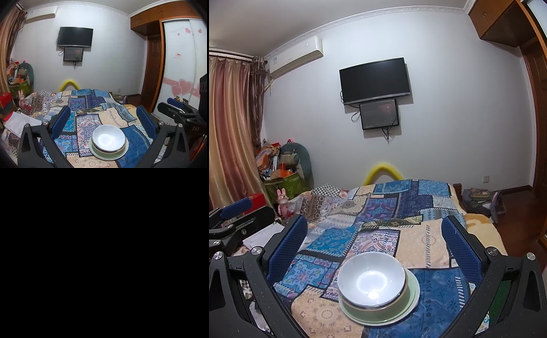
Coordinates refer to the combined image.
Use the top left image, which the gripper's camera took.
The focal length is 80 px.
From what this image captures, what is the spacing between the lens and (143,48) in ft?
6.991

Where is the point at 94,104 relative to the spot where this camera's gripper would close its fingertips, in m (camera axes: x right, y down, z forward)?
(-0.097, 0.183, 0.676)

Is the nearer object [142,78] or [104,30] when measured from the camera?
[104,30]

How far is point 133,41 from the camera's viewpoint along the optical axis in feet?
6.366

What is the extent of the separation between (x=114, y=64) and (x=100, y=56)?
0.418m

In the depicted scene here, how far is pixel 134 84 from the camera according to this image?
2.341m

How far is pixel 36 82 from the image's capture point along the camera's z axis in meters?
1.303

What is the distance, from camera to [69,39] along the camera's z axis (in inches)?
52.12

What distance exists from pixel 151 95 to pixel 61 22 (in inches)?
118.27

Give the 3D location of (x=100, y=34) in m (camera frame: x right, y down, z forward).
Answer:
(-0.080, -1.141, 1.578)

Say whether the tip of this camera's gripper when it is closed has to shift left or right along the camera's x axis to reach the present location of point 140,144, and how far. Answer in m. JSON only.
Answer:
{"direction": "right", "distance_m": 0.201}

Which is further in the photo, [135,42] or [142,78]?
[142,78]

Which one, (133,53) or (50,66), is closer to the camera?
(50,66)

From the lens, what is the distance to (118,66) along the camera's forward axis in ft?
6.453

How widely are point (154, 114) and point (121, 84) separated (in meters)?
1.175

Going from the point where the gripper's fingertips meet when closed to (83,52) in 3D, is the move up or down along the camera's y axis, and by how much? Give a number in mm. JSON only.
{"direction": "up", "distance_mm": 676}

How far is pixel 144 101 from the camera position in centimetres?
217.1

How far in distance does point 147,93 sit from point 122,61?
1.230m

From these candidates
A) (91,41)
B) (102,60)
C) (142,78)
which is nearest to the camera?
(91,41)

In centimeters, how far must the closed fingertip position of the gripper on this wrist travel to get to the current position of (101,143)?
28.0

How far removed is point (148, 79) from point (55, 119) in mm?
2493

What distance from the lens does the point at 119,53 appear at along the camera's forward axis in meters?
1.875

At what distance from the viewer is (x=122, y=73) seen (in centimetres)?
206.2

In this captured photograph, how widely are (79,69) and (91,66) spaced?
263mm

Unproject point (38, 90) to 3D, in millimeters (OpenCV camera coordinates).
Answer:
(-1488, 150, 1365)

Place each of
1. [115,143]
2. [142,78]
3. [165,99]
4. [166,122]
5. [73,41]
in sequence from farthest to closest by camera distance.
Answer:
[142,78] → [73,41] → [165,99] → [166,122] → [115,143]

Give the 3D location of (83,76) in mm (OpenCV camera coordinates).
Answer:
(-438, -157, 1712)
